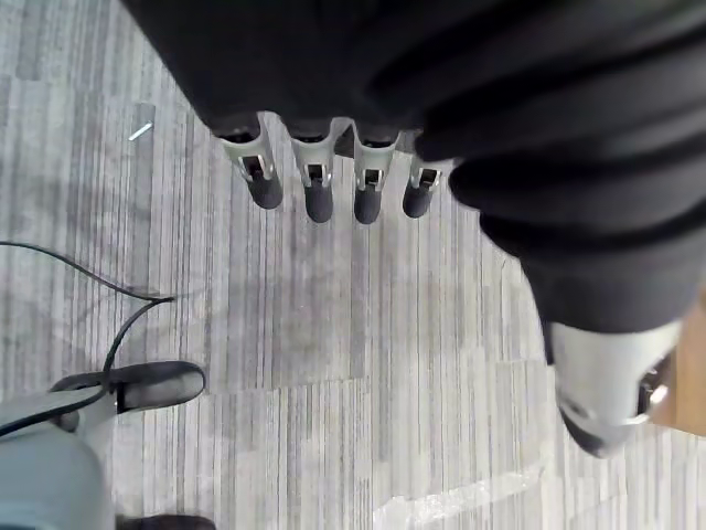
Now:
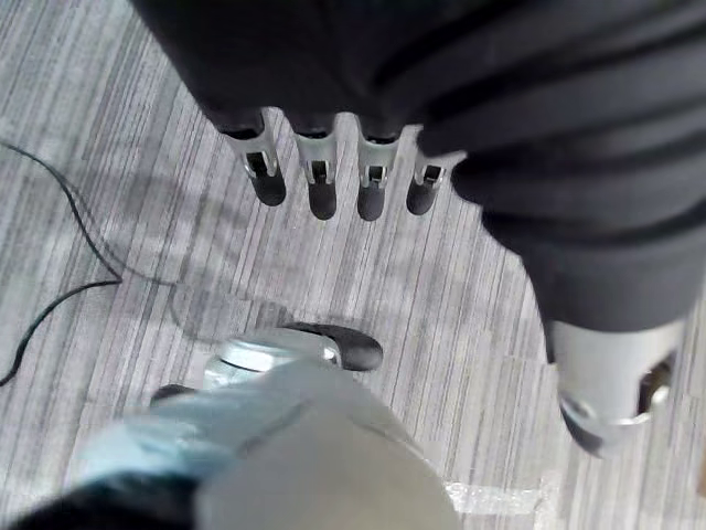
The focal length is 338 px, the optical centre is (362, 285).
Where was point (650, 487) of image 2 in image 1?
hidden
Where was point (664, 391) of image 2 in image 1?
on the gripper
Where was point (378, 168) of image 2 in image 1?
on the gripper
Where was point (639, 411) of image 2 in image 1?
on the gripper
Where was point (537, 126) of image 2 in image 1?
on the gripper
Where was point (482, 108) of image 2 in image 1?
on the gripper
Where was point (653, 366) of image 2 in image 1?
on the gripper
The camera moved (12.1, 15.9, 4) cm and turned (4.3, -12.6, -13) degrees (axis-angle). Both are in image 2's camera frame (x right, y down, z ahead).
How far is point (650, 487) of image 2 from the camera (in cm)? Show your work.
In image 1: hidden, so can't triangulate
Depth by eye ≈ 73.4 cm
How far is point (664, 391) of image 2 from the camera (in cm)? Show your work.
In image 1: it moves with the camera, so can't triangulate
Depth by eye ≈ 11.4 cm
